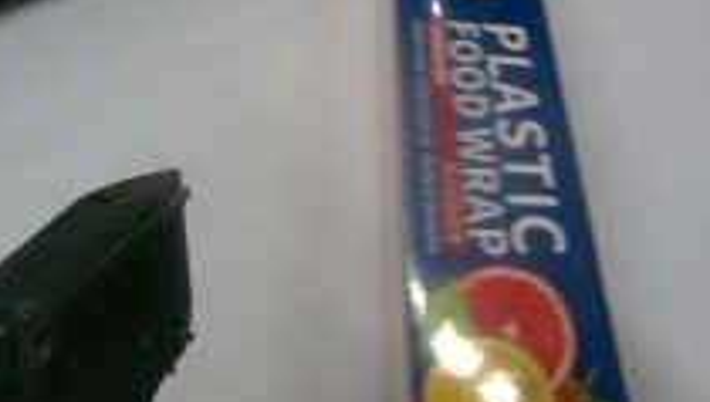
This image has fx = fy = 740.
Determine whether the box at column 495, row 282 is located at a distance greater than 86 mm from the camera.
yes

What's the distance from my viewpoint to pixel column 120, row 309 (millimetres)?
77 mm

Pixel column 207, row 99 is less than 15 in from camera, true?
yes

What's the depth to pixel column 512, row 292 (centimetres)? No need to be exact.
18 cm

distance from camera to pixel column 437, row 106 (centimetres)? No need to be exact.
21 cm

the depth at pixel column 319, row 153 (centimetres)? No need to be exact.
26 cm

